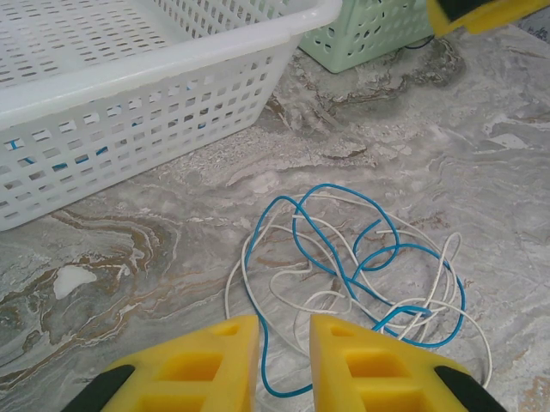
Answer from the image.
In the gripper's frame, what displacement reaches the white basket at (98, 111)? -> left: 83 mm; up: 46 mm; forward: 83 mm
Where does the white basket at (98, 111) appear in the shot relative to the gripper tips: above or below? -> above
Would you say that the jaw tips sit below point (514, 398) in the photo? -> no
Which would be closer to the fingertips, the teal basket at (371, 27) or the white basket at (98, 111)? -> the white basket
